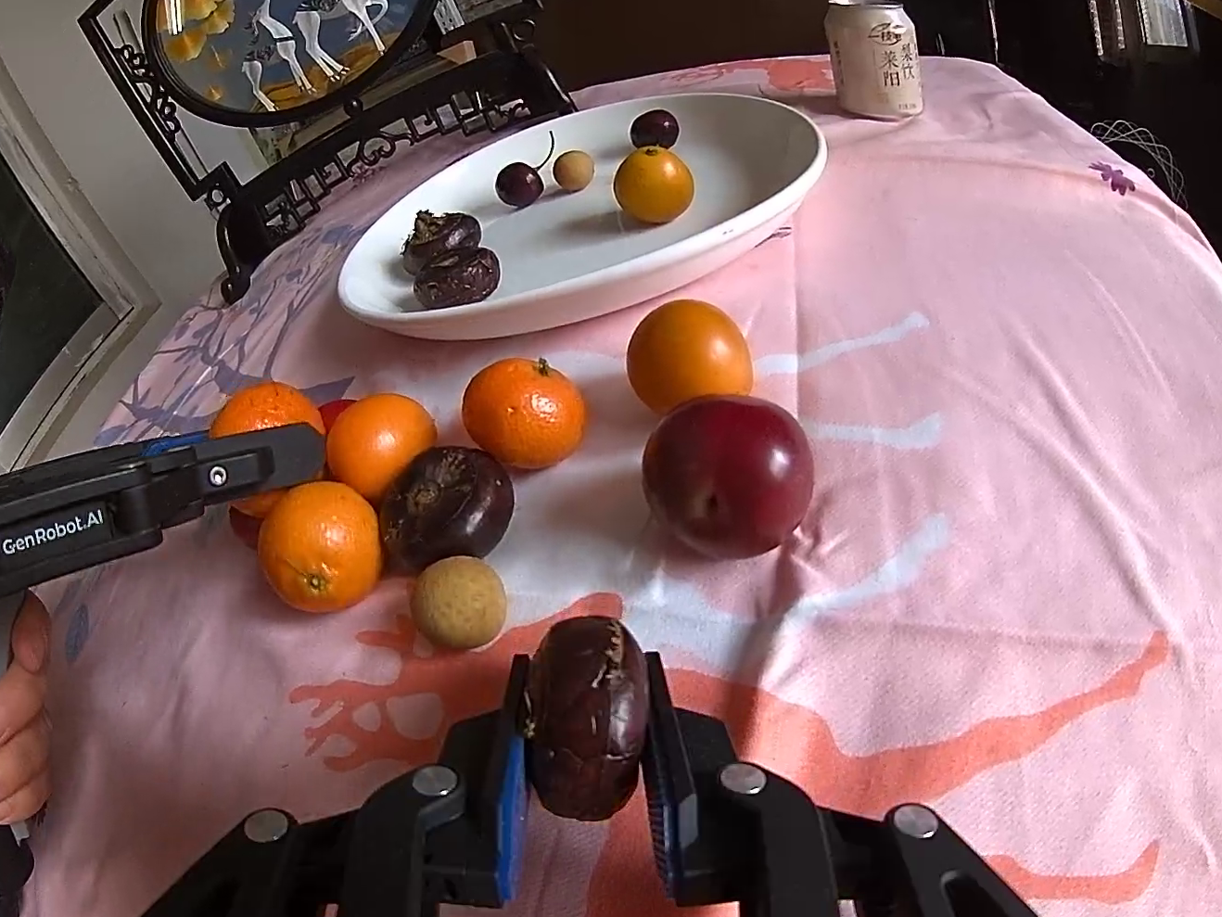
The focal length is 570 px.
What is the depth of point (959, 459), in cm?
13.2
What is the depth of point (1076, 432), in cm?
12.1
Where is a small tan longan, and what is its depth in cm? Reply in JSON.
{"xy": [461, 593], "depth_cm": 13.8}
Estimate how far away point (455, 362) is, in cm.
23.1
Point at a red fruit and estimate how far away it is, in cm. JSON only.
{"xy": [729, 464], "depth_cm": 11.8}
